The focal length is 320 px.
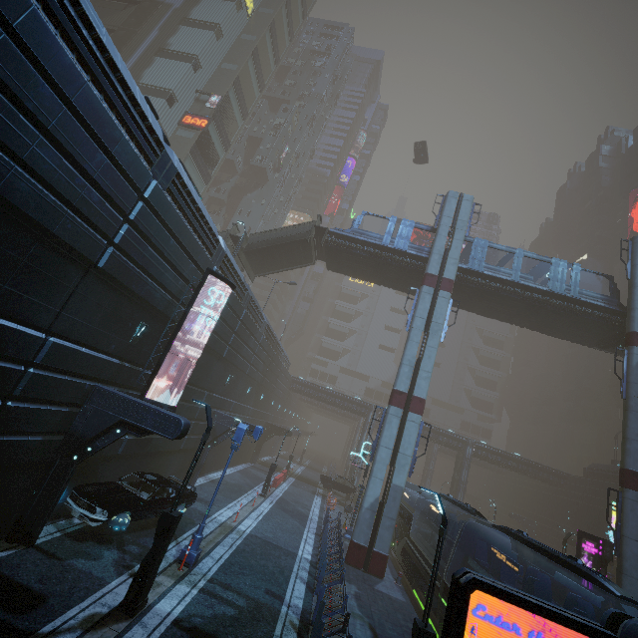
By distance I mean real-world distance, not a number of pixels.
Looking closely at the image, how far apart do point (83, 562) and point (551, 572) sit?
94.6ft

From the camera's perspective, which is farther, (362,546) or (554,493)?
(554,493)

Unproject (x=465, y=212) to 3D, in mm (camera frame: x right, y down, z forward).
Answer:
(11588, -8424, 25312)

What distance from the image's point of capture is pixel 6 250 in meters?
7.53

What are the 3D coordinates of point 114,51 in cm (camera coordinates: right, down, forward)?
(-584, -763, 909)

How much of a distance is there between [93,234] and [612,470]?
5269 centimetres

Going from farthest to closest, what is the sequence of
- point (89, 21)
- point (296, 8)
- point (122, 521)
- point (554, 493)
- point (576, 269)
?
point (296, 8)
point (554, 493)
point (576, 269)
point (122, 521)
point (89, 21)

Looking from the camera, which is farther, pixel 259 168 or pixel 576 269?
pixel 259 168

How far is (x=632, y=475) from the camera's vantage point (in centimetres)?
1859

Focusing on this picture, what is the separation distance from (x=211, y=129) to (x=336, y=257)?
25719mm

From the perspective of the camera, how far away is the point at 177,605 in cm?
962

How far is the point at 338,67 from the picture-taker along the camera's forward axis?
65.7 metres

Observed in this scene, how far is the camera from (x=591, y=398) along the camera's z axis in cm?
6044

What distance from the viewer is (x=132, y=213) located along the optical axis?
10500mm

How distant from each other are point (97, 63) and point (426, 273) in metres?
20.8

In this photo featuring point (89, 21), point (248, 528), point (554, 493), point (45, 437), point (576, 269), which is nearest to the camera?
point (89, 21)

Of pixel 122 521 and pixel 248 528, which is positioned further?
pixel 248 528

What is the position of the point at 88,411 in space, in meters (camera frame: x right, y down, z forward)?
(-7.78, 3.11, 10.75)

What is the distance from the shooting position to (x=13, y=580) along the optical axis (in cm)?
827

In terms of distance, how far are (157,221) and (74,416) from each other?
23.7ft

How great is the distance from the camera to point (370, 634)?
11891 millimetres

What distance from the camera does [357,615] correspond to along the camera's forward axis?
507 inches

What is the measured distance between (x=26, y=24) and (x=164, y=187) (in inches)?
223
